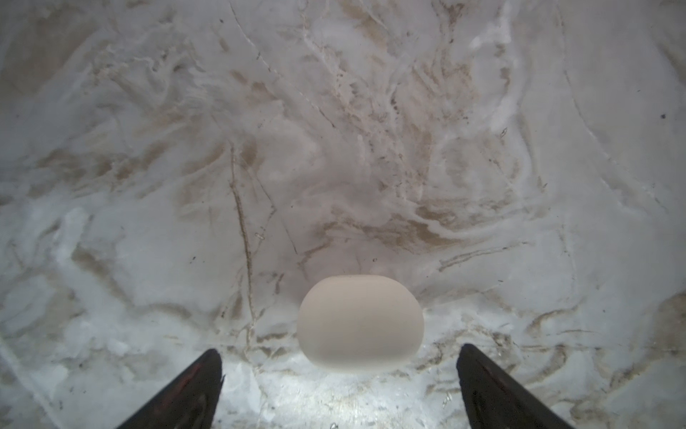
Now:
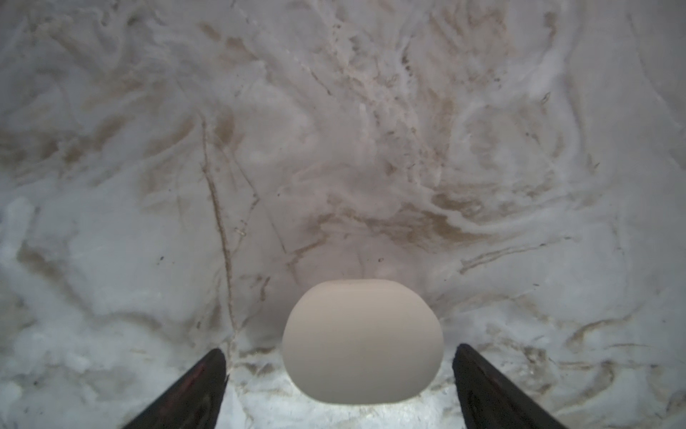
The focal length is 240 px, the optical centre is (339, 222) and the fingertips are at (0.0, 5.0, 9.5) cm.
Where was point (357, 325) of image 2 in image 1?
[357, 308]
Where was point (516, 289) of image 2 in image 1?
[484, 284]
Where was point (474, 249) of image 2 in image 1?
[450, 251]
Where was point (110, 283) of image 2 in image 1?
[150, 279]
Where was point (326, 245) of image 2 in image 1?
[330, 247]
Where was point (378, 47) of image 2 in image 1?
[372, 91]
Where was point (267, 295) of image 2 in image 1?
[280, 289]
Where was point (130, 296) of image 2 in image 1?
[165, 290]
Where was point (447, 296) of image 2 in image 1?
[429, 290]
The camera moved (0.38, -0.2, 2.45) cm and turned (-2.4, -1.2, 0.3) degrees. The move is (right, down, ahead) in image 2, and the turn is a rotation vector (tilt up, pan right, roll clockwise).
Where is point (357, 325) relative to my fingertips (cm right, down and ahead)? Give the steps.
Same point in image 1: (357, 308)
Lens distortion: small
Without the rotation = (357, 308) rotated by (2.4, 1.2, -0.3) degrees = (362, 297)
Shift in y = 297 − 325 = -28 px
Pixels from centre = 297 − 222 = 75 px
Depth = (focal length × move down − pixels from centre × move ahead) ÷ shift = (240 × (-0.2) − 75 × 2.45) ÷ (-28) = (-48 − 183.75) ÷ (-28) = -231.75 ÷ (-28) = 8.3 cm
Right of the camera ≈ 0.6 cm
Down from the camera ≈ 3.3 cm
Offset = (right, down, depth) − fingertips = (0.6, 3.3, 8.3) − (0.0, 5.0, 9.5) = (0.6, -1.7, -1.2) cm
Between the fingers? no
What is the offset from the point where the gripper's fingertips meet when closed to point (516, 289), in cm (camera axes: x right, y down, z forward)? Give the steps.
Same point in image 1: (484, 284)
Lens distortion: small
Without the rotation = (484, 284) rotated by (2.4, 1.2, -0.3) degrees = (490, 273)
Shift in x = 490 − 516 = -26 px
Pixels from centre = 490 − 339 = 151 px
Depth = (focal length × move right − pixels from centre × move ahead) ÷ shift = (240 × 0.38 − 151 × 2.45) ÷ (-26) = (91.2 − 369.95) ÷ (-26) = -278.75 ÷ (-26) = 10.7 cm
Right of the camera ≈ 7.9 cm
Down from the camera ≈ 2.8 cm
Offset = (right, down, depth) − fingertips = (7.9, 2.8, 10.7) − (0.0, 5.0, 9.5) = (7.9, -2.2, 1.2) cm
Between the fingers? no
